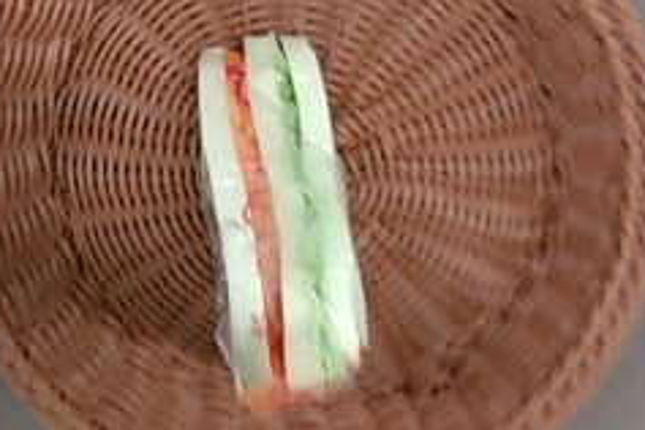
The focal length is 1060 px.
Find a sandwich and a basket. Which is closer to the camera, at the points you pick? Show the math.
Sandwich: at (278, 194), depth ≈ 39.7 cm
Basket: at (488, 66), depth ≈ 44.9 cm
Compare the depths: 39.7 < 44.9
Answer: sandwich
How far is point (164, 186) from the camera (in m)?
0.465
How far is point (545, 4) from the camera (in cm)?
42.0
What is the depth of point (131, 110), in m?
0.455
